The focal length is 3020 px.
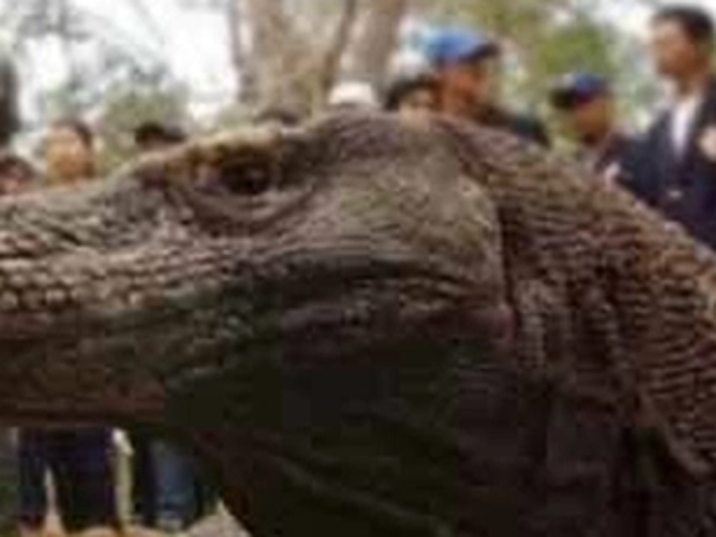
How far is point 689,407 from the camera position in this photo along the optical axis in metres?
3.94

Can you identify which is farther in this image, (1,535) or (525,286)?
(1,535)

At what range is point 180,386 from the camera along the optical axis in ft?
11.4

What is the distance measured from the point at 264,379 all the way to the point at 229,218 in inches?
8.0

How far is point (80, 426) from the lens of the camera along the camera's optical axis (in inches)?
139

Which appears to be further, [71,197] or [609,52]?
[609,52]

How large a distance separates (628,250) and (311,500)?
1.96 ft

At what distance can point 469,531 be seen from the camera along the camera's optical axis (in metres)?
3.69

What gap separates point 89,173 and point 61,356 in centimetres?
507

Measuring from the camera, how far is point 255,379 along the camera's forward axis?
351cm

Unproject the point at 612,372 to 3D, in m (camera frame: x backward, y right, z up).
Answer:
(-3.85, 0.32, -0.13)

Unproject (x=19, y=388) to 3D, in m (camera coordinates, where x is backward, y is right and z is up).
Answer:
(-3.42, -0.38, -0.14)

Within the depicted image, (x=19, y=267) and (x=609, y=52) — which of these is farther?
(x=609, y=52)

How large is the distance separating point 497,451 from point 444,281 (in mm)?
226

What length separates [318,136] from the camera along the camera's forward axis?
12.1 ft

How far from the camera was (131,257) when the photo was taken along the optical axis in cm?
350

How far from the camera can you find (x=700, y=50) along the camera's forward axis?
24.0 ft

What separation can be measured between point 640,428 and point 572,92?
428 centimetres

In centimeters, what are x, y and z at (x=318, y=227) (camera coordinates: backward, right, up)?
(-359, -5, 5)

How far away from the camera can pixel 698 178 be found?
7.19 meters

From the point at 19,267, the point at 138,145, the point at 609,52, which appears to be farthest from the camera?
the point at 609,52

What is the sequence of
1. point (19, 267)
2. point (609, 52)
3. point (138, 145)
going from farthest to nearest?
point (609, 52), point (138, 145), point (19, 267)

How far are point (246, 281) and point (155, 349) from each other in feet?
0.49
